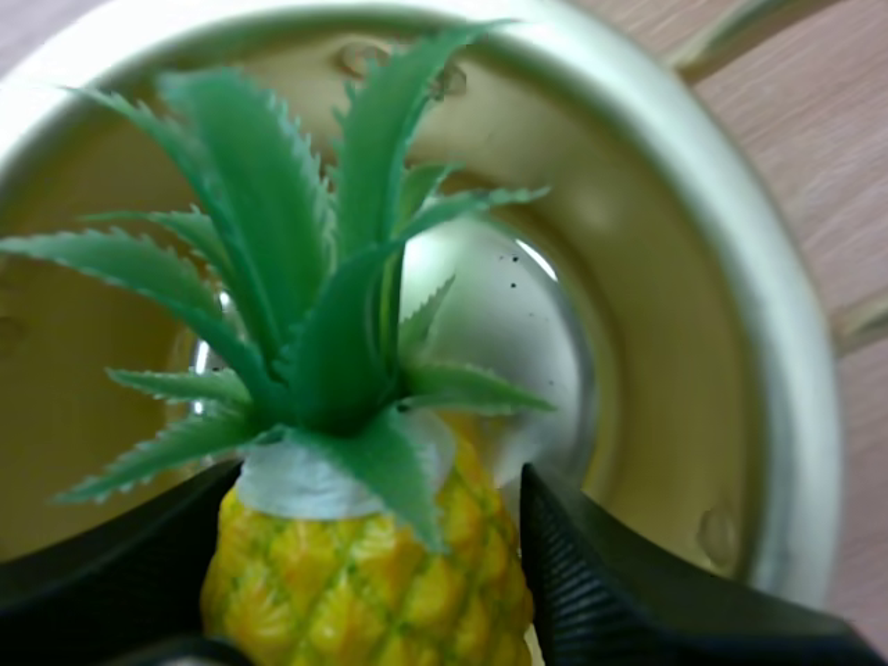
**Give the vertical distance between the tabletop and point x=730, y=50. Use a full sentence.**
Relative to the tabletop, the height of point x=730, y=50 is 0.0 cm.

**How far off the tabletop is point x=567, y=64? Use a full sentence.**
Point x=567, y=64 is 7.2 cm above the tabletop.

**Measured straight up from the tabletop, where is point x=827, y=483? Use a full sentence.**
Measured up from the tabletop, point x=827, y=483 is at 7.4 cm.

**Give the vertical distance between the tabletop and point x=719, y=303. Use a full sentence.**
Relative to the tabletop, the height of point x=719, y=303 is 6.5 cm.

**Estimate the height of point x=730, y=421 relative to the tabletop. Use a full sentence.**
Point x=730, y=421 is 6.2 cm above the tabletop.

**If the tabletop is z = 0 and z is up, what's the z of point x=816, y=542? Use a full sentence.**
Point x=816, y=542 is 7.4 cm above the tabletop.

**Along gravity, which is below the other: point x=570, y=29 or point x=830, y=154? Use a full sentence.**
The one that's lower is point x=830, y=154.

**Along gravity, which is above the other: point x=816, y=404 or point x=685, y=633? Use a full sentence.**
The one that's higher is point x=685, y=633.

